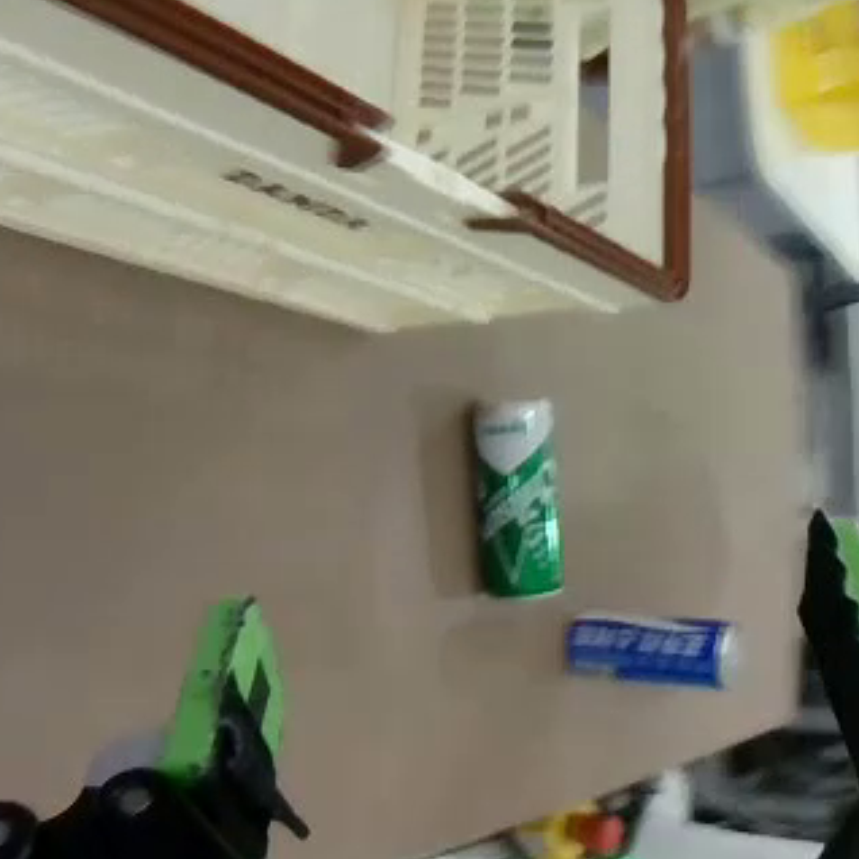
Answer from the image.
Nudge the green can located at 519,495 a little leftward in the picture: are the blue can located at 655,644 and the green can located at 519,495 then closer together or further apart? further apart
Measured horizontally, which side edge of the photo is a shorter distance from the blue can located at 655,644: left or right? right
